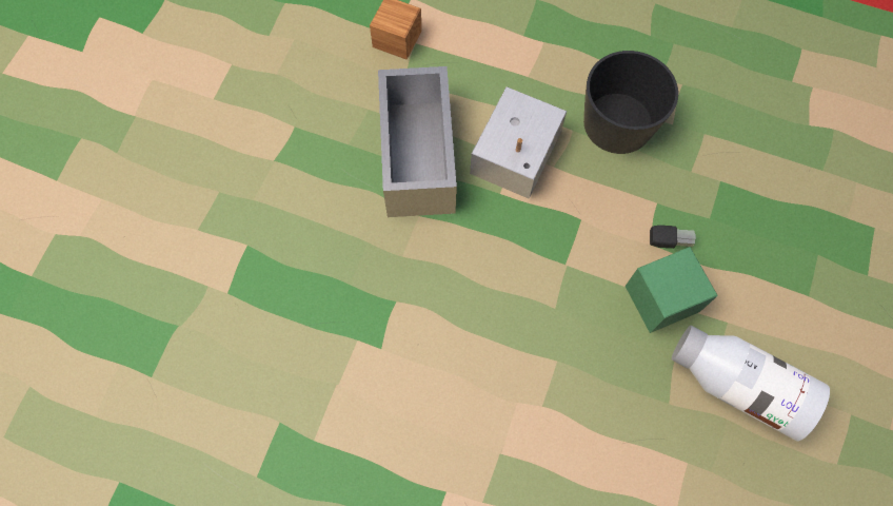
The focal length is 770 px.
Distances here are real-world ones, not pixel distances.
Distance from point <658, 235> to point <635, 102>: 13.0 cm
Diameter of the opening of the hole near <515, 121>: 0.8 cm
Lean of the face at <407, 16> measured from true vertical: 89 deg
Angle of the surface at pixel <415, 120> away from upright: 90 deg
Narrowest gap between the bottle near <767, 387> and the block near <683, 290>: 1.0 cm
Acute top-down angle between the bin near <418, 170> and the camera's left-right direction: 86 deg
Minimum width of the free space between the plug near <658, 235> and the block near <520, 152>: 10.1 cm
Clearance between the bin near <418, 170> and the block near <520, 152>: 1.5 cm
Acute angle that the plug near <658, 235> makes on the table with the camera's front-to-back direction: 87 deg
